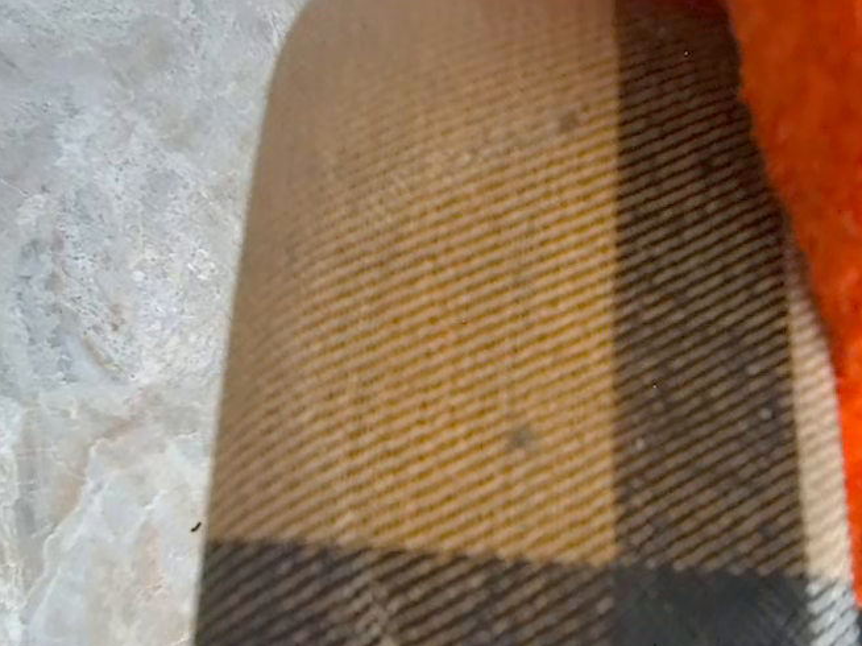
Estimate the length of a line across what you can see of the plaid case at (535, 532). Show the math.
Physical span ≈ 5.0 cm
Endpoints: (207, 536), (844, 529)
Span in pixels = √((844 - 207)² + (536 - 529)²) = 637 px
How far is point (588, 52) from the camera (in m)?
0.08
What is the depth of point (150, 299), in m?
0.36
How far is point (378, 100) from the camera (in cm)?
7.7
